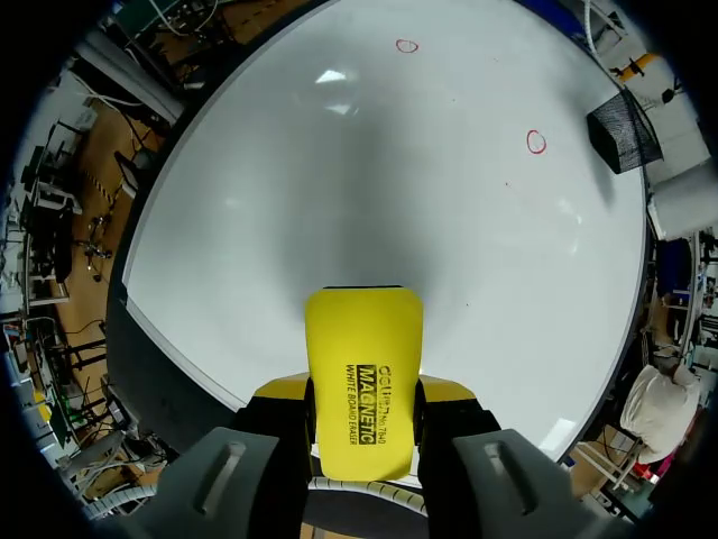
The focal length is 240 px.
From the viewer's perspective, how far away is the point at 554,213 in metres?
0.158

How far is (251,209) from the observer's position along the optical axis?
158 mm

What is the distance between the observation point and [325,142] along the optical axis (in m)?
0.158

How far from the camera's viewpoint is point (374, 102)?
15.7cm

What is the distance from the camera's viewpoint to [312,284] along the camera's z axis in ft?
0.520

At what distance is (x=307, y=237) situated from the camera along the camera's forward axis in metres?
0.158

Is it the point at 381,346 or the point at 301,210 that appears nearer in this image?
the point at 381,346

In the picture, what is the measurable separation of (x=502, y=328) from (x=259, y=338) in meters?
0.185

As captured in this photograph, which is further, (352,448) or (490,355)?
(490,355)

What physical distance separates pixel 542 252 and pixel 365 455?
19.5 cm

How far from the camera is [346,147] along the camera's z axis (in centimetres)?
15.8

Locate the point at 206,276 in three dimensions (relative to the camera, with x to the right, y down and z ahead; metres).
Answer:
(-0.125, 0.001, 0.158)

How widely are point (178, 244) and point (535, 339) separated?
12.56 inches

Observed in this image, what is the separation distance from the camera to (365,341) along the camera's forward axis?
3.50 inches

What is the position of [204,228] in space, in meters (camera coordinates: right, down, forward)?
(-0.130, -0.038, 0.158)

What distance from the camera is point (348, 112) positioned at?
0.516 ft

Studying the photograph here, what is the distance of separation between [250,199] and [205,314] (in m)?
0.099

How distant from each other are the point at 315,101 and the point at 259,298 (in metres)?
0.166

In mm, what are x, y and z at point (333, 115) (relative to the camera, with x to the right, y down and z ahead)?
(-25, -128, 157)

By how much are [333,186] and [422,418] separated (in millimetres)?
149

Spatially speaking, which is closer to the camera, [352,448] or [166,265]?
[352,448]
